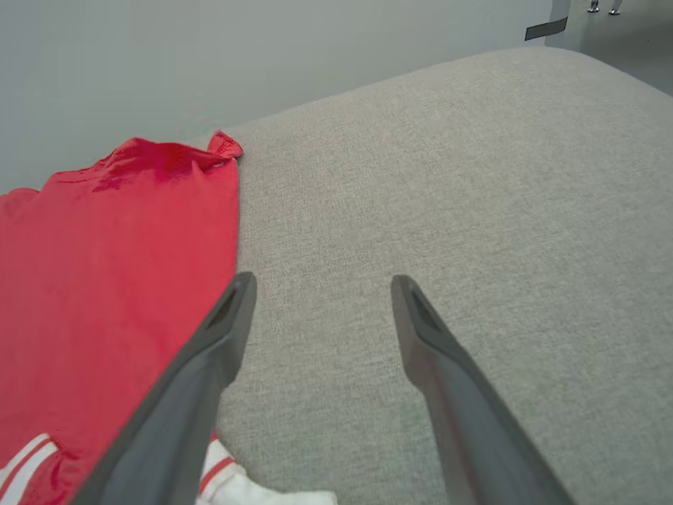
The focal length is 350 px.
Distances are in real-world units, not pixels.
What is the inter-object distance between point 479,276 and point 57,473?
23.5 centimetres

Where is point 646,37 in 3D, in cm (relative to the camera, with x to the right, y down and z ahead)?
(104.4, -72.4, 117.1)

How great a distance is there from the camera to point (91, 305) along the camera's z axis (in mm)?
221

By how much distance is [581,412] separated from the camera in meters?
0.145

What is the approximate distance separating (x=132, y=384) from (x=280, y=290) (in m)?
0.096

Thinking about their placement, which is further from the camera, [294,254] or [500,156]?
[500,156]

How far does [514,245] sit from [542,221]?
2.6cm

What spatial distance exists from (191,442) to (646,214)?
0.827 feet

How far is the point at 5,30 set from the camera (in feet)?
1.411

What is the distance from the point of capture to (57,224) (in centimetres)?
29.5

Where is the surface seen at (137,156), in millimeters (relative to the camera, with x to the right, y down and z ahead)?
(-184, -89, 303)

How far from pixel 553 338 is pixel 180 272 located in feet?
0.711

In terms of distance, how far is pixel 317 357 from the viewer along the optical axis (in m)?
0.176

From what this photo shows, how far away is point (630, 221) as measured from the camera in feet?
0.656

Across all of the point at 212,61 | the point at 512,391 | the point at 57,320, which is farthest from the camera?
the point at 212,61

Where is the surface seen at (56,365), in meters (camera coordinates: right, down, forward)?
(-0.172, 0.070, 0.196)

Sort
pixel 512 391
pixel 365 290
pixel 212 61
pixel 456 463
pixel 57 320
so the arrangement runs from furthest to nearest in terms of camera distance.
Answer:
pixel 212 61 → pixel 57 320 → pixel 365 290 → pixel 512 391 → pixel 456 463

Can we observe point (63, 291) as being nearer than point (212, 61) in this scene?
Yes

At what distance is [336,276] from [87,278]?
18.8 cm

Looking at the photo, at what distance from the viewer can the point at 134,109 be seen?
1.791ft

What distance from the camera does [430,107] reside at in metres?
0.316

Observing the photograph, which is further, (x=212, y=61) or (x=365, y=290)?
(x=212, y=61)

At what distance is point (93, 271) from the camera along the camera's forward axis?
0.795ft
